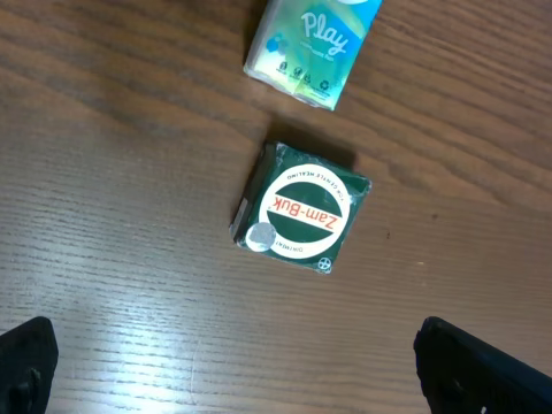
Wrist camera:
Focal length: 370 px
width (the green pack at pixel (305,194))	7 cm
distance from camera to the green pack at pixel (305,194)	21 cm
